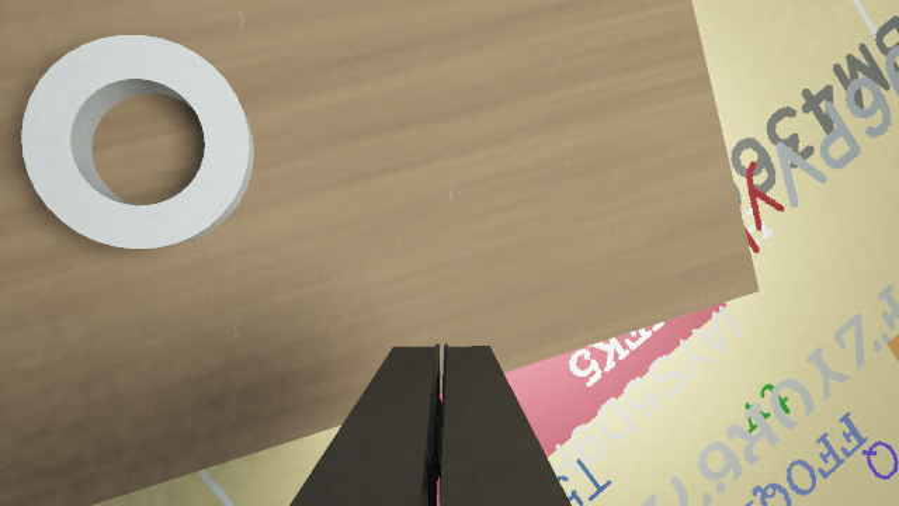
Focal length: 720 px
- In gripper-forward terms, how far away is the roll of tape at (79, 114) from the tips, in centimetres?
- Approx. 5.7cm.
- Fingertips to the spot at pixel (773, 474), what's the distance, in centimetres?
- Approx. 15.9cm.
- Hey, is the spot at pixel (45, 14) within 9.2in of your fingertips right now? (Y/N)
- Y.
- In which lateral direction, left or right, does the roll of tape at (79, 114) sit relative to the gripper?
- Left.
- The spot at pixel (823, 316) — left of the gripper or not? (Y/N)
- N.
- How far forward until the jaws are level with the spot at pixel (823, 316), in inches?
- Approx. 4.0in.
